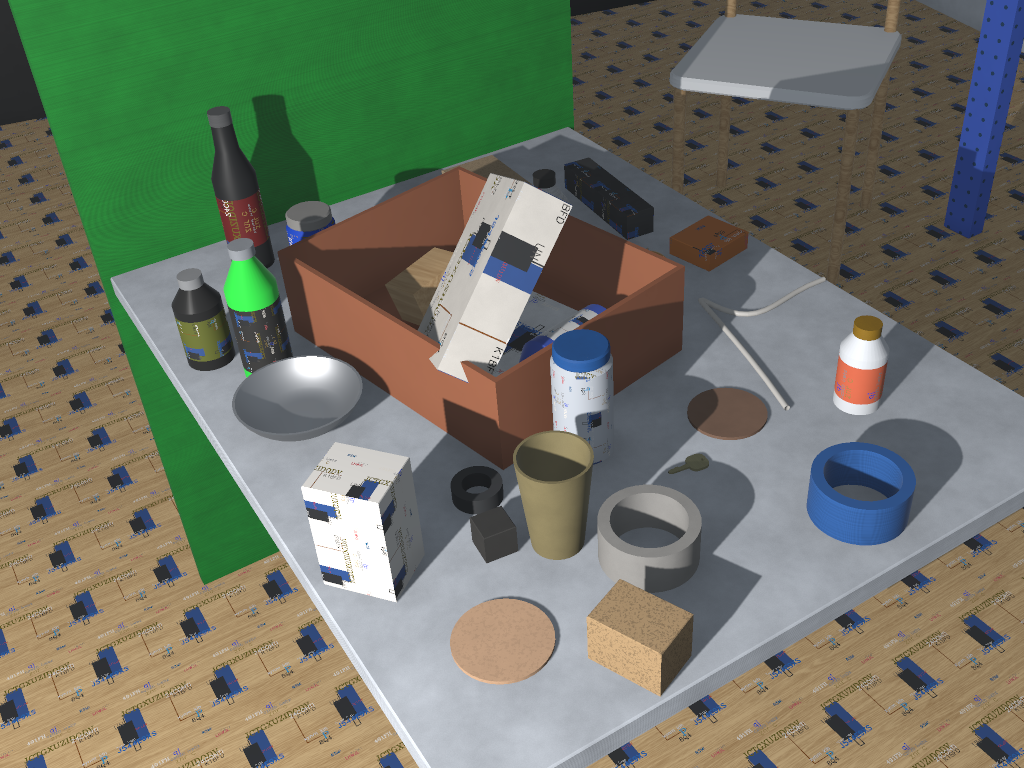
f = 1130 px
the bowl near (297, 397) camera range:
1.35 m
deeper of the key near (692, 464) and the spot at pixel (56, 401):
the spot at pixel (56, 401)
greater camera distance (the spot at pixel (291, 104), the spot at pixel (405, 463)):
the spot at pixel (291, 104)
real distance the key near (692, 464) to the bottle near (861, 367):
0.21 m
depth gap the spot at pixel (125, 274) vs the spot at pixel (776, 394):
0.32 m
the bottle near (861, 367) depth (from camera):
1.23 m
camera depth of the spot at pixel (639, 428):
1.27 m
